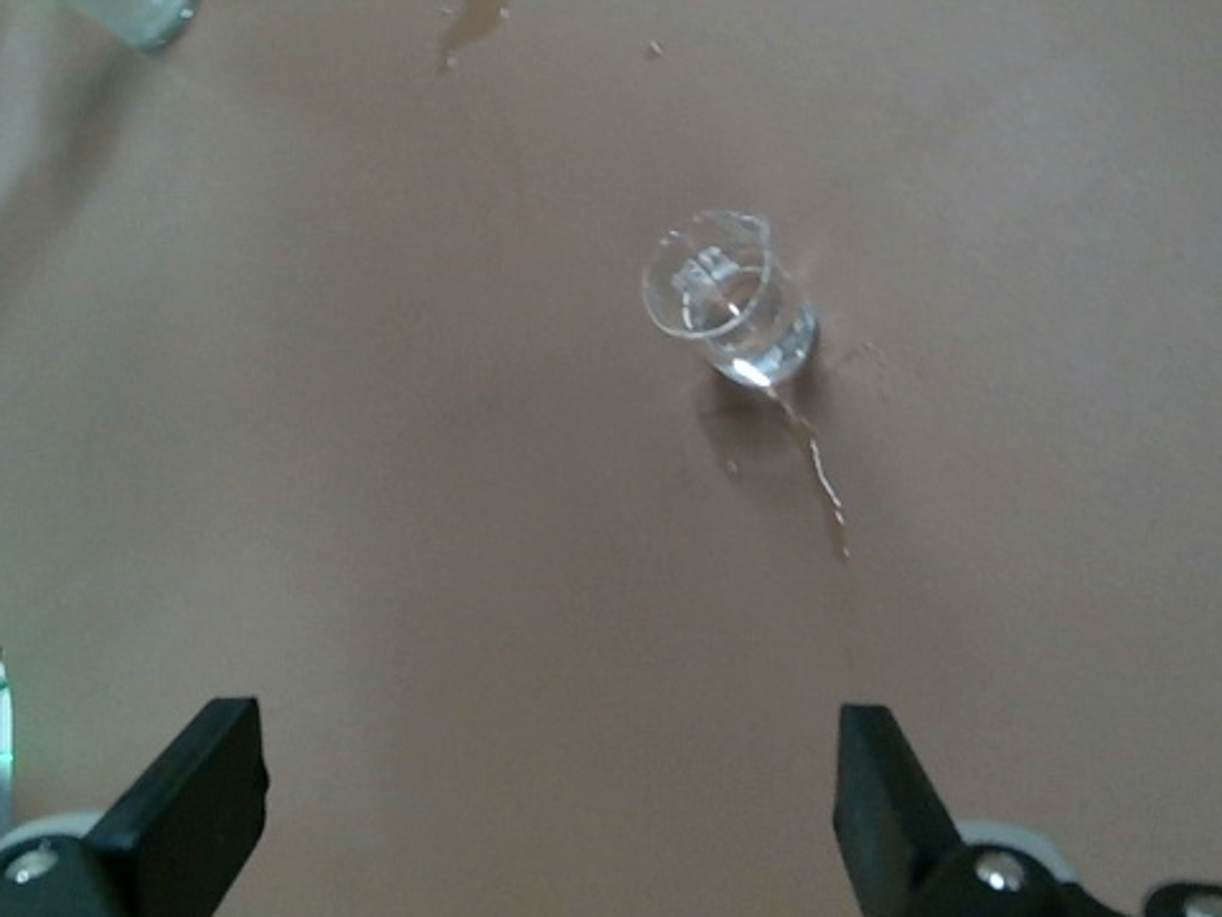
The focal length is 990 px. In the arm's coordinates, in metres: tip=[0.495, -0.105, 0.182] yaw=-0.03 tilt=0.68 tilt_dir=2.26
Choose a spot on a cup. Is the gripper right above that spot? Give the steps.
Cup: at (715, 288)
Going straight down, the gripper lands at: (861, 736)
Offset right in the image ≈ -0.038 m
Offset up in the image ≈ 0.165 m
Image right, in the arm's axes = (cos(yaw), sin(yaw)) = (cos(-0.03), sin(-0.03)) = (1.000, -0.030)
Image up, in the arm's axes = (-sin(yaw), cos(yaw)) = (0.030, 1.000)
Move = offset right × image right + offset up × image up = -0.038 × (1.000, -0.030) + 0.165 × (0.030, 1.000) = (-0.033, 0.166) m
New position = tip + move = (0.495, -0.105) + (-0.033, 0.166) = (0.462, 0.061) m
Length of the move = √((-0.033)² + 0.166²) = 0.169 m
Lined up (within 0.02 m)? 0.169 ≥ 0.02, so no
